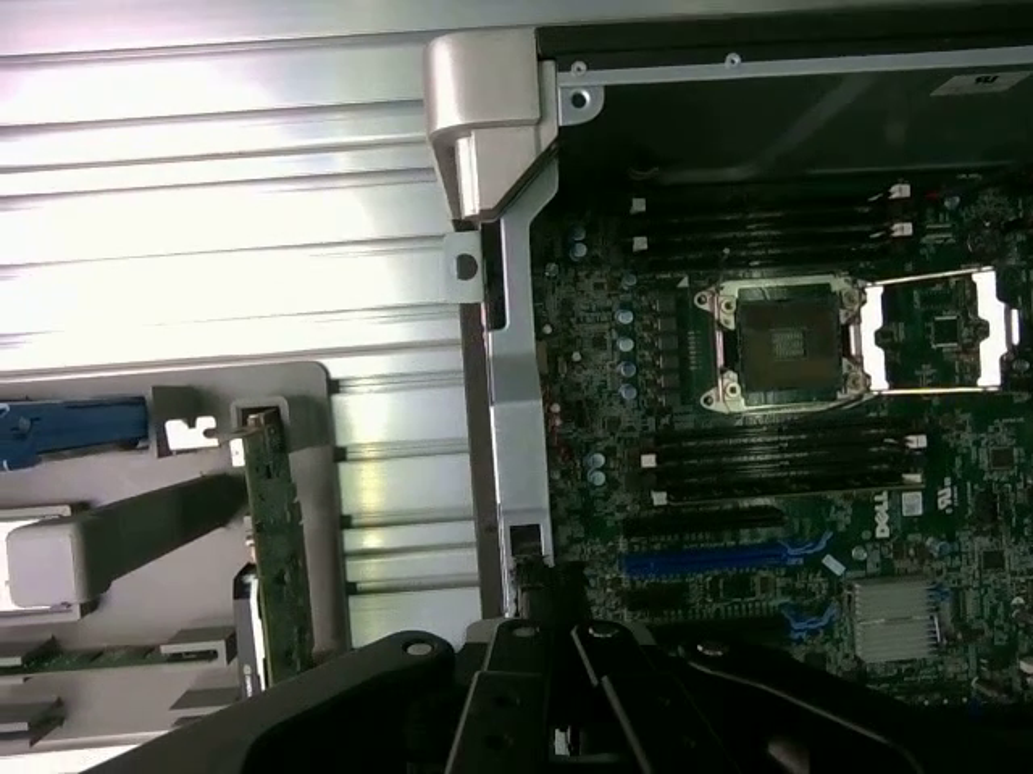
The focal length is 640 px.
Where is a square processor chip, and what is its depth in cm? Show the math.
Location: (791, 337)
Endpoints: (737, 347), (840, 342)
Size in the image = √((840 - 737)² + (347 - 342)²) = 103 px
Actual size ≈ 5.9 cm
Depth = focal length · actual size / size in the image = 640 · 5.9 / 103 = 36.7 cm
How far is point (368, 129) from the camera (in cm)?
36.6
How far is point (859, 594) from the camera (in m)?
0.351
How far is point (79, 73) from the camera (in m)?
0.365
